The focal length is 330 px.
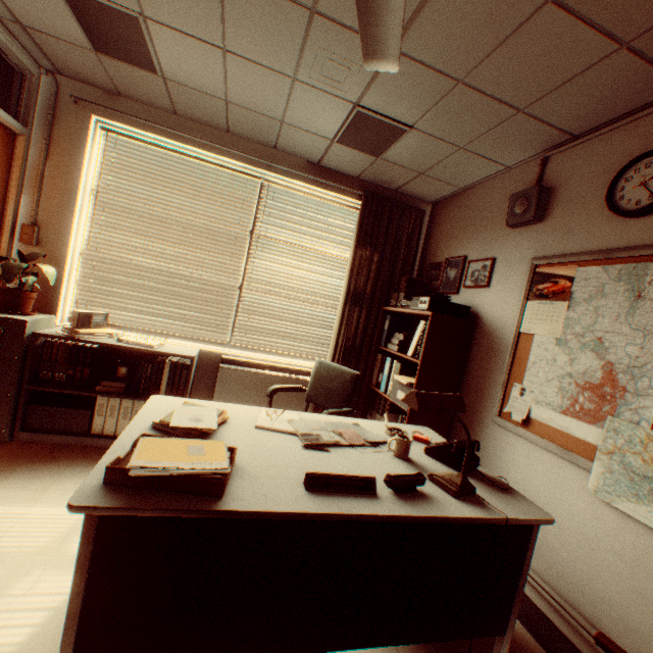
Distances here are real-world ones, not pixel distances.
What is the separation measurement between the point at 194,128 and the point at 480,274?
3.49 meters

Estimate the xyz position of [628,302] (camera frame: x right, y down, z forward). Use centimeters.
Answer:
(188, -15, 203)

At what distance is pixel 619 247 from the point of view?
215 centimetres

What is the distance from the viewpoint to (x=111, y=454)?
55.9 inches

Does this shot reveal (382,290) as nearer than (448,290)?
No

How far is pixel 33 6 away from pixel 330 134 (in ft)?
7.89

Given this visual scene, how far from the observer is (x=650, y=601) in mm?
1692

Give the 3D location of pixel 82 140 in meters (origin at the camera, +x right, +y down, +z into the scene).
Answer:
(-2.53, -1.93, 3.38)

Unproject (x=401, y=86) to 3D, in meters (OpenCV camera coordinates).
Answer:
(0.55, -1.78, 2.41)

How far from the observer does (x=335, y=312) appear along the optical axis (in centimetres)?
445

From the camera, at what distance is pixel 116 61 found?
2848 mm

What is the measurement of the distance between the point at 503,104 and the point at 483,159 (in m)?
0.79

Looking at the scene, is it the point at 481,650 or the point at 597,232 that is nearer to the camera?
the point at 481,650

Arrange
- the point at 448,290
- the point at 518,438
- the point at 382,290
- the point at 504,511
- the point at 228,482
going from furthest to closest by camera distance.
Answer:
the point at 382,290, the point at 448,290, the point at 518,438, the point at 504,511, the point at 228,482

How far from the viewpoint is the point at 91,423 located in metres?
3.31

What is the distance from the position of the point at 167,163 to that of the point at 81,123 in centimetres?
83

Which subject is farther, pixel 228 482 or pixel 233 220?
pixel 233 220

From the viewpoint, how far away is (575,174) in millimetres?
2545

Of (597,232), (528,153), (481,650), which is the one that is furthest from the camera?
(528,153)

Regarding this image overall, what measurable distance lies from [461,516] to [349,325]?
279cm

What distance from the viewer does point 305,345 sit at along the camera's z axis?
4.42 meters

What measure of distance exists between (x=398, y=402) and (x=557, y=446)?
140 centimetres

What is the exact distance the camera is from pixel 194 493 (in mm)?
1275
